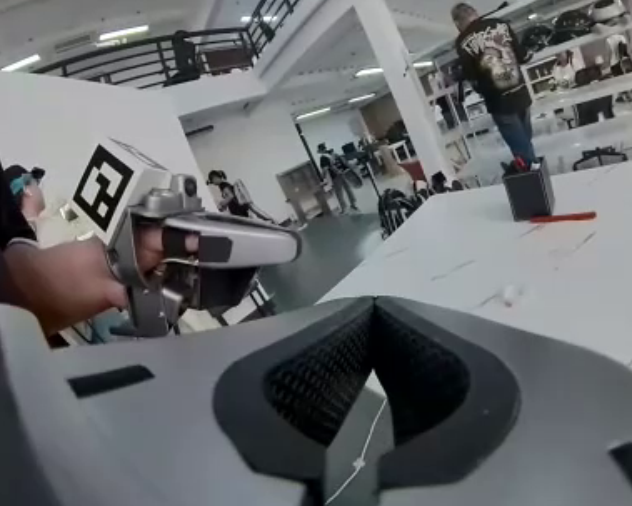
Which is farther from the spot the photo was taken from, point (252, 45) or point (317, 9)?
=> Point (252, 45).
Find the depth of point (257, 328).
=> 0.09 m.
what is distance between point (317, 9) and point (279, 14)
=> 1.59 m.
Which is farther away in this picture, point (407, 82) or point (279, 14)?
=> Point (279, 14).
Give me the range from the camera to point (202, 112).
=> 3.63 m.
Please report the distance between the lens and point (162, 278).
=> 0.22 m.
